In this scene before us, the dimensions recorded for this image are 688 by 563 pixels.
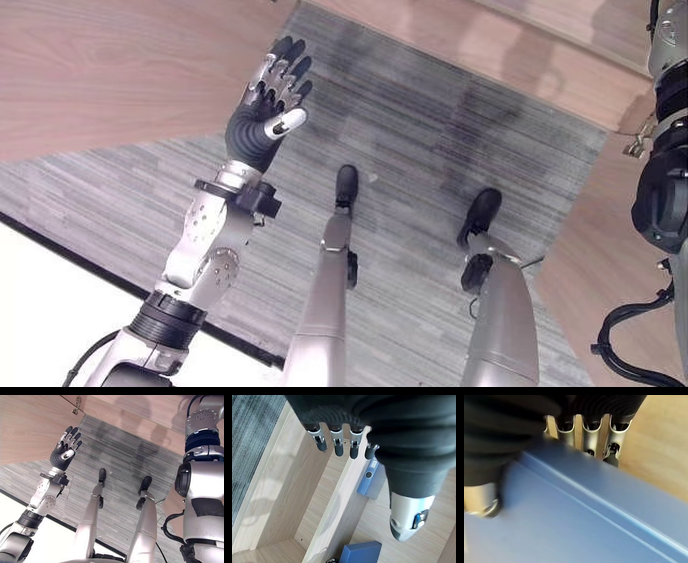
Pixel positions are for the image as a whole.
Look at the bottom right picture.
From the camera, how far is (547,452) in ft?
0.254

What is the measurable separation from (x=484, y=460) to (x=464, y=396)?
0.026m

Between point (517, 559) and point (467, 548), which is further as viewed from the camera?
point (467, 548)

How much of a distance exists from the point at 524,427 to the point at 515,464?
3.0 centimetres

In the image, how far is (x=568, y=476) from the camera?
0.072 meters

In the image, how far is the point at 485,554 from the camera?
0.150 m

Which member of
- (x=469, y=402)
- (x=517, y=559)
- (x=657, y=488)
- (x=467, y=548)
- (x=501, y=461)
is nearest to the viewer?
(x=469, y=402)

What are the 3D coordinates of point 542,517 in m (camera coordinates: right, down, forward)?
(-0.023, 0.026, 0.087)

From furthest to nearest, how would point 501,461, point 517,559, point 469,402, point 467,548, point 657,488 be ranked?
point 467,548
point 517,559
point 657,488
point 501,461
point 469,402

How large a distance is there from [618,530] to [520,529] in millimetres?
77

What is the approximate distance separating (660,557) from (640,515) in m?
0.022

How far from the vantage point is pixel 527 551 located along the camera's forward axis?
0.113m

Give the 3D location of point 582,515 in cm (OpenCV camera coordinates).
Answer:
(0.3, 2.0, 7.3)

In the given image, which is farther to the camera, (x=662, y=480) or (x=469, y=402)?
(x=662, y=480)

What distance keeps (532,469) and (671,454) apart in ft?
0.458

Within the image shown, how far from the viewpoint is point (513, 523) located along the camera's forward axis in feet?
0.342

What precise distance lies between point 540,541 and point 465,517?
0.241 ft

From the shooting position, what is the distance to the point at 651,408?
0.427 ft

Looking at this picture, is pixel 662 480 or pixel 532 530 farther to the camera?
pixel 662 480

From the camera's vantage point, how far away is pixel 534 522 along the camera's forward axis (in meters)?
0.092

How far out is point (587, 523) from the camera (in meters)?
0.074

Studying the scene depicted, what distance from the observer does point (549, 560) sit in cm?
10.3

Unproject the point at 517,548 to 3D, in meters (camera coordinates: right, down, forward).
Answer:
(-0.055, 0.066, 0.118)
